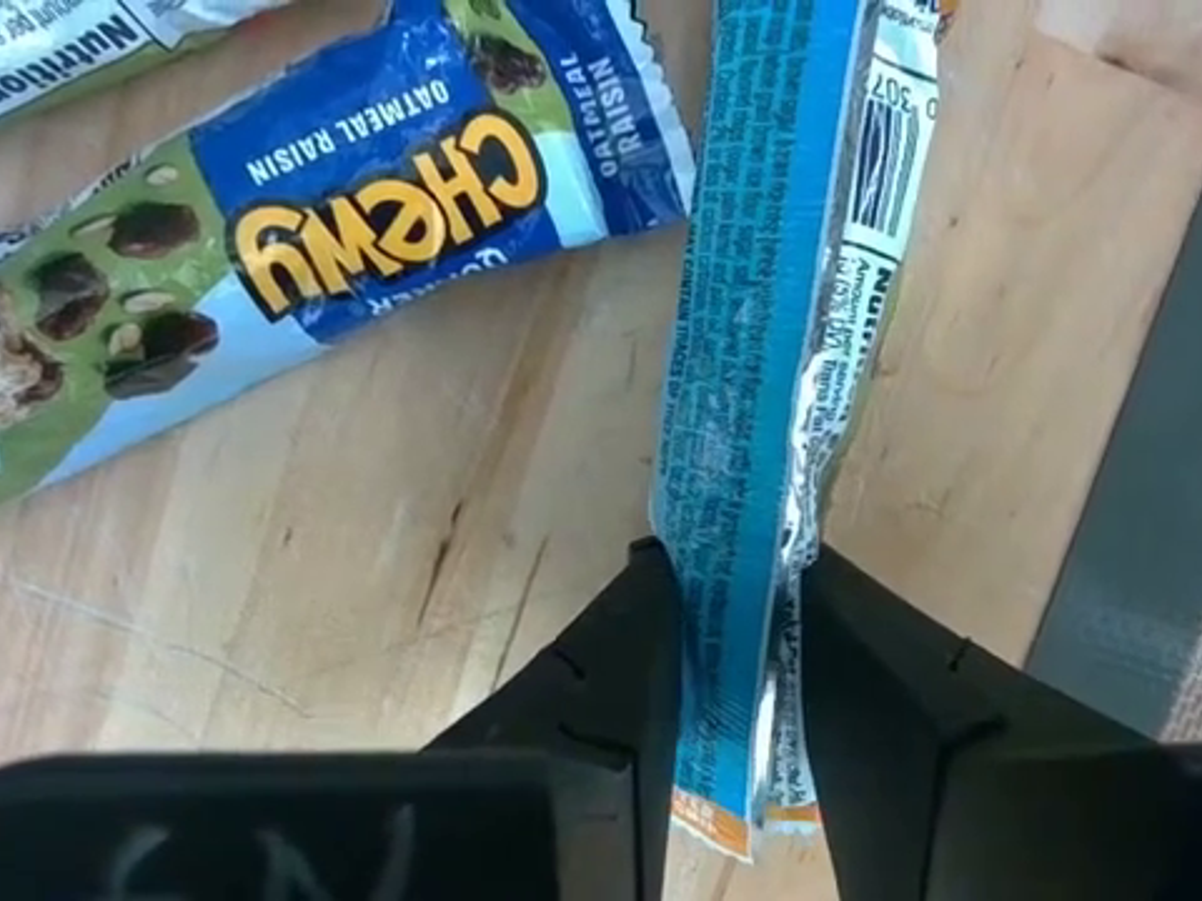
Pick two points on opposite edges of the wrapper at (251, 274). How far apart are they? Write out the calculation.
Physical size ≈ 2.6 cm
Edge pixels: (190, 131), (291, 365)
Size in pixels = √((291 − 190)² + (365 − 131)²) = 255 px
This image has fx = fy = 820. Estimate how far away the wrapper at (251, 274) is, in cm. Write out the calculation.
Distance = focal length × physical size ÷ size in pixels = 820 × 2.6 ÷ 255 = 8.4 cm
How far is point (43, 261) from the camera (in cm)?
8.2
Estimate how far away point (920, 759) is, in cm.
6.5
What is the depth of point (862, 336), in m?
0.092
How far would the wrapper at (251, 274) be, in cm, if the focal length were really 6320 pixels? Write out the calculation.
Distance = focal length × physical size ÷ size in pixels = 6320 × 2.6 ÷ 255 = 64.4 cm
